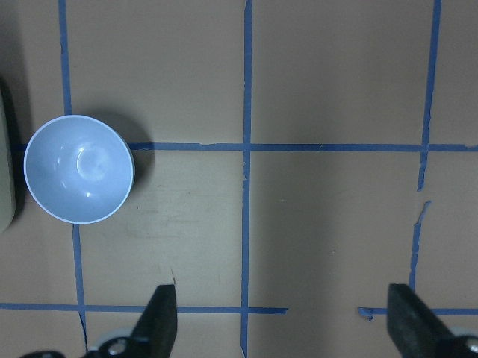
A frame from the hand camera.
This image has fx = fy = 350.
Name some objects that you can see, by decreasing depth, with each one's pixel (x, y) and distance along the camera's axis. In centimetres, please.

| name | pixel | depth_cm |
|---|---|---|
| light blue bowl | [78, 169] | 47.8 |
| gray plastic object | [7, 187] | 45.9 |

